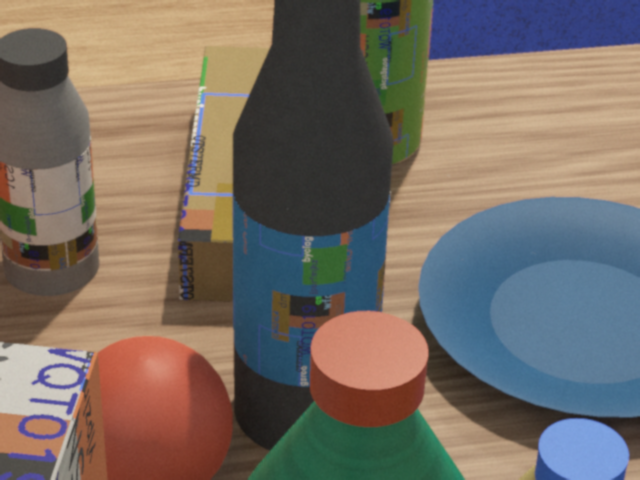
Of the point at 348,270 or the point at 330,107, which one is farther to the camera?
the point at 348,270

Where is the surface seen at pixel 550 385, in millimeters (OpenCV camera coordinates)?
(98, 62, 687)

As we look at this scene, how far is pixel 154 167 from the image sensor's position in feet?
2.697

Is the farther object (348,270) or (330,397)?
(348,270)

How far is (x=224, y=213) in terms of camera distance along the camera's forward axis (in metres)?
0.734

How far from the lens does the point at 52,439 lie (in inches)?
17.33

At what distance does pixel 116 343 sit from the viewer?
626 millimetres

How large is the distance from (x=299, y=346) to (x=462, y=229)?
161mm

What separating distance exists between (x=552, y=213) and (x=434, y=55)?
1558mm

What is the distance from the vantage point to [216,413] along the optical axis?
614 mm

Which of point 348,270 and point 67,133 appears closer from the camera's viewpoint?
point 348,270

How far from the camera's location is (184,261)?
726 mm

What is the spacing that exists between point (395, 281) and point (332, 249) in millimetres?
161

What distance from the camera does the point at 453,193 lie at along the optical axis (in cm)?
81.2

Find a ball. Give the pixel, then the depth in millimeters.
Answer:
(162, 411), 600 millimeters

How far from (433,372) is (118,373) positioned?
161 millimetres

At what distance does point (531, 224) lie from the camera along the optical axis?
77.3 cm

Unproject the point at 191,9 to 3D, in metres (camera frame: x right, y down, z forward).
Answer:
(-0.200, -0.359, 2.527)
